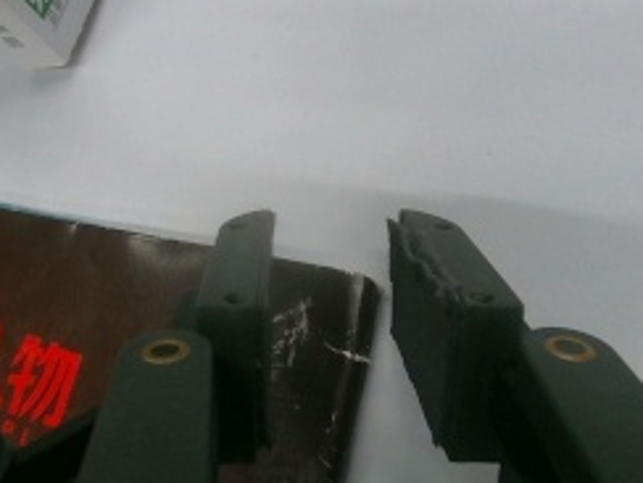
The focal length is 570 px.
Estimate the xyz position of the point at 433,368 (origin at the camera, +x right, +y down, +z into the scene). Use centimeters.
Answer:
(1.5, 1.7, 7.9)

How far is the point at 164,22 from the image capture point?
0.16 meters

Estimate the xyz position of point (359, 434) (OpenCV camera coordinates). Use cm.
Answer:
(0.7, 3.8, 11.6)

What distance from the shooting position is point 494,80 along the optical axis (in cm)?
12.9

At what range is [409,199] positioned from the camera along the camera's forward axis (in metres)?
0.13

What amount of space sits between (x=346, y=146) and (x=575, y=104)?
4.9cm

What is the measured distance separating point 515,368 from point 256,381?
0.03m

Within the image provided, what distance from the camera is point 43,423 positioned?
0.13 m

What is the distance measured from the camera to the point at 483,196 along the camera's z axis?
0.401ft

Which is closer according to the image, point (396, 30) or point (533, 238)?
point (533, 238)

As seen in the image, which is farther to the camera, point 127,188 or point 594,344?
point 127,188

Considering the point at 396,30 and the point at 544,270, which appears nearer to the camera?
the point at 544,270

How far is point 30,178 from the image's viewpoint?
0.516 feet

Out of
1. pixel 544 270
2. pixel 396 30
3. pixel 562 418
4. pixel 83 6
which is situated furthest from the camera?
pixel 83 6

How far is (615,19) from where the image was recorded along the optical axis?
0.12 metres

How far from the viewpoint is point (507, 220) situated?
0.12 m

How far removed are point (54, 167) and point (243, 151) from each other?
2.28 inches

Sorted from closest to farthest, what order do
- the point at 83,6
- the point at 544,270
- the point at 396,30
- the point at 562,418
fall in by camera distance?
the point at 562,418, the point at 544,270, the point at 396,30, the point at 83,6

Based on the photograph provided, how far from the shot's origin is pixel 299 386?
0.382 feet

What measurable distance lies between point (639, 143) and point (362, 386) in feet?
0.24

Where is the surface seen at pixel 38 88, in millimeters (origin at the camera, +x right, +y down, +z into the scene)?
(-86, -46, 166)

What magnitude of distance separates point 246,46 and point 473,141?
0.07 meters

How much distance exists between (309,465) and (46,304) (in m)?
0.08
